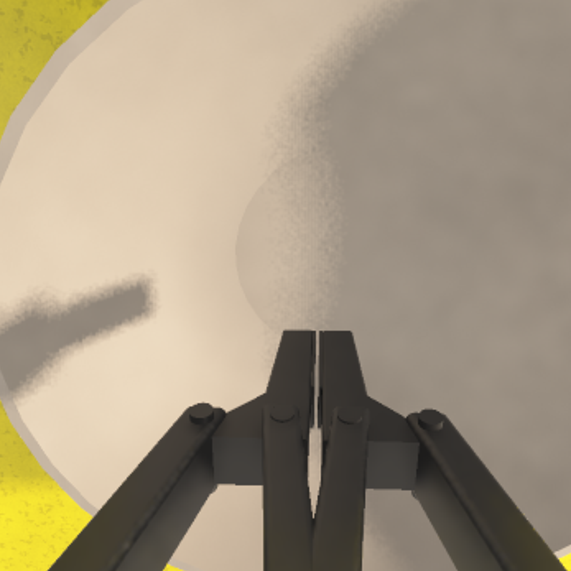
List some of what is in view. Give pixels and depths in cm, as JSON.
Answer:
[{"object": "bowl", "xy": [389, 201], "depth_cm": 16.1}]

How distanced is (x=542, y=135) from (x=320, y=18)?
0.065 m

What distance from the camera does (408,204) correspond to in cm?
16.1

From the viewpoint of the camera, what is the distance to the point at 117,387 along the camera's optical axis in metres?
0.163

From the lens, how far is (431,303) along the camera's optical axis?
17.7 cm

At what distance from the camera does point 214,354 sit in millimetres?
181

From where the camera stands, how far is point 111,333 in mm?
159

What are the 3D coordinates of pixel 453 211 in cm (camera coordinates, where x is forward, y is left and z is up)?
(16.2, -5.0, 2.2)

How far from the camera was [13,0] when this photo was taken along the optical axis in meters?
0.143

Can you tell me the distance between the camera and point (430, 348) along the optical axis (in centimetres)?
18.4

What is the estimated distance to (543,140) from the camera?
140mm

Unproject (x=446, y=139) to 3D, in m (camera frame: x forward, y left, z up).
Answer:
(0.151, -0.045, 0.040)
